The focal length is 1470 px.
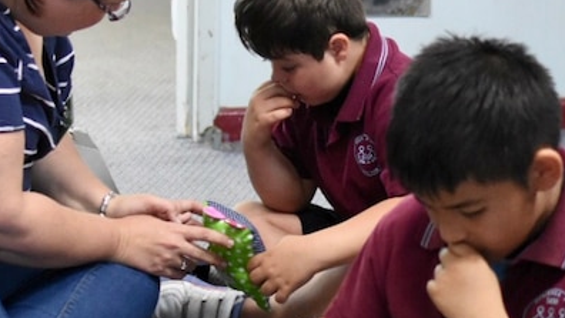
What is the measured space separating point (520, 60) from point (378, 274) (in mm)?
280

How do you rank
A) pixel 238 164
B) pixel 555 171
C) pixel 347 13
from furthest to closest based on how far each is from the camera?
1. pixel 238 164
2. pixel 347 13
3. pixel 555 171

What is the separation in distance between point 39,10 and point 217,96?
1757 mm

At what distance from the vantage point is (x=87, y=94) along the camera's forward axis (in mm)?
4386

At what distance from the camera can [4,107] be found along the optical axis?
1969 mm

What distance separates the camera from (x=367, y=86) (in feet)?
7.04

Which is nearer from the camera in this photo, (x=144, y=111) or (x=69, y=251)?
(x=69, y=251)

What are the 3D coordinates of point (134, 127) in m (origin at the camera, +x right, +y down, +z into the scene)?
(-0.39, -0.08, 3.94)

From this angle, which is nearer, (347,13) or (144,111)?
(347,13)

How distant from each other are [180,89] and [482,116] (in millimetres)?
2452

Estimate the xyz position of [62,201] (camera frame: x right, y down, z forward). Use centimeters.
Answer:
(-35, 7, 238)

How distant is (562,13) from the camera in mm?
3854

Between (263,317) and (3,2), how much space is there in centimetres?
66

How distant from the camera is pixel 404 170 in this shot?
1.39 metres

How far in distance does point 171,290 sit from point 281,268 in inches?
11.4

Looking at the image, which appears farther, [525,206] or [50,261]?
[50,261]

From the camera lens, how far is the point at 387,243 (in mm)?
1555

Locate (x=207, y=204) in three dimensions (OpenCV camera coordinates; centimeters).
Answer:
(-12, 7, 230)

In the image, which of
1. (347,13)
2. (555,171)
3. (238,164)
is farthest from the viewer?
(238,164)

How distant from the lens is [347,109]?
2150mm

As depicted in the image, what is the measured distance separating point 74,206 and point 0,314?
0.36 metres

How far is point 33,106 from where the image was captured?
2105 millimetres

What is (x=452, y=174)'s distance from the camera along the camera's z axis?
1369 millimetres
